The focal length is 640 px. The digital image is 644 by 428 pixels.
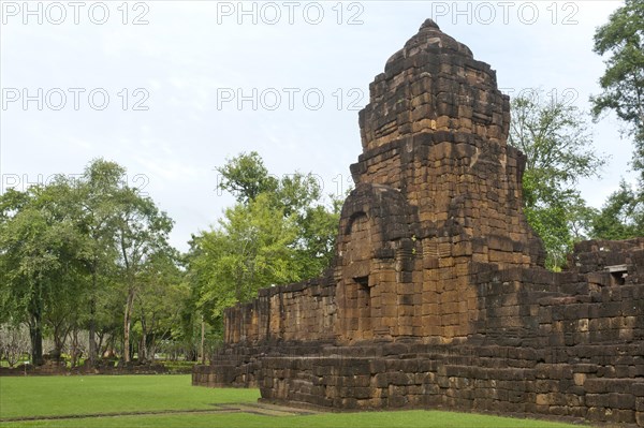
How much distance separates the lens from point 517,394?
40.5ft

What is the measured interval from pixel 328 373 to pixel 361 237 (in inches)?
212

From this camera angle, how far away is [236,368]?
76.5ft

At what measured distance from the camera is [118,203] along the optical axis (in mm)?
42906

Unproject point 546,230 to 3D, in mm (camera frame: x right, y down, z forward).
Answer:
(11621, 832, 33219)

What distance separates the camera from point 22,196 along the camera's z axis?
43000 mm

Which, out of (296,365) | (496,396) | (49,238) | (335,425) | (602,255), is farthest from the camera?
(49,238)

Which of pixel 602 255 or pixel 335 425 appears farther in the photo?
pixel 602 255

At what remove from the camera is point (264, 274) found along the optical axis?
4028 cm

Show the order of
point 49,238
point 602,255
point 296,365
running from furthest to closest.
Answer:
point 49,238
point 602,255
point 296,365

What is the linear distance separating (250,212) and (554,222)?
62.4ft

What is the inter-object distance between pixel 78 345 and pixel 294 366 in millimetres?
52297

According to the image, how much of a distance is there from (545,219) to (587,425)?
2429 cm

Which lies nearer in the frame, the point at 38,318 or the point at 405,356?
the point at 405,356

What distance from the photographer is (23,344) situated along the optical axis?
55.5m

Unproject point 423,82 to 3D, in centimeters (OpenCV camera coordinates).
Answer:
(288, -375, 1827)

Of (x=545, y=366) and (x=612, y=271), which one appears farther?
(x=612, y=271)

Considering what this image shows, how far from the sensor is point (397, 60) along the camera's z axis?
19547mm

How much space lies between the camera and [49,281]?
36.8 metres

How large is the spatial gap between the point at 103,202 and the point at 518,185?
30.4 meters

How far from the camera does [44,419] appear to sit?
1155 cm

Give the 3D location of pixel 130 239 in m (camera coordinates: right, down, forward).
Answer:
(-13.37, 1.80, 44.84)

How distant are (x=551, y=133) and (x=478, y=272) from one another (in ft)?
76.2
